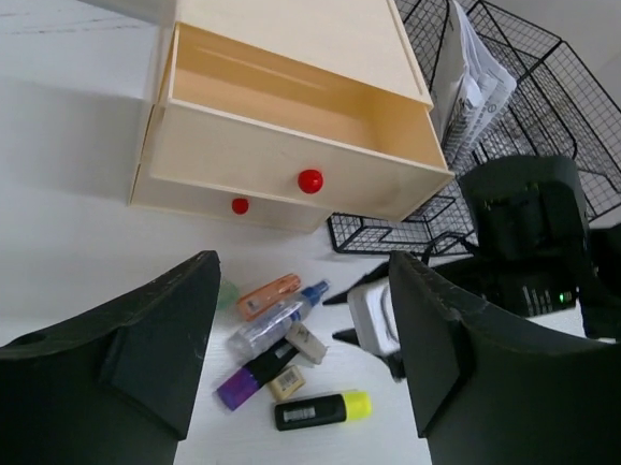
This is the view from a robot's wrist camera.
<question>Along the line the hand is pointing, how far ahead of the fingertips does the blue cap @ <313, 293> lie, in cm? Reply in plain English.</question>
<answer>Depth-wise, along the approach, the blue cap @ <313, 293> lies in front of the fingers by 14.8 centimeters.</answer>
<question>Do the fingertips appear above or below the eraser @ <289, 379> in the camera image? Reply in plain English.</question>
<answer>The fingertips appear above the eraser @ <289, 379> in the camera image.</answer>
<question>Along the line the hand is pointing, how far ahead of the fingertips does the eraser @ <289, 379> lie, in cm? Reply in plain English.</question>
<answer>Depth-wise, along the approach, the eraser @ <289, 379> lies in front of the fingers by 5.3 centimeters.</answer>
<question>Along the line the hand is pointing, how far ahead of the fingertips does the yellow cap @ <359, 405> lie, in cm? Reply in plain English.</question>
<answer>Depth-wise, along the approach, the yellow cap @ <359, 405> lies in front of the fingers by 3.8 centimeters.</answer>
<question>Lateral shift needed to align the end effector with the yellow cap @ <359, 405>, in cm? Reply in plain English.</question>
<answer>Measured left/right from the fingertips, the yellow cap @ <359, 405> sits 4.9 centimeters right.</answer>
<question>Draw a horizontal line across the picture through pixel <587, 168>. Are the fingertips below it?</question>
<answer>Yes.</answer>
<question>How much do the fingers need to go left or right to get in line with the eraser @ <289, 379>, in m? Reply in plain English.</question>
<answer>Compared with the fingertips, the eraser @ <289, 379> sits off to the side by 0.022 meters left.</answer>
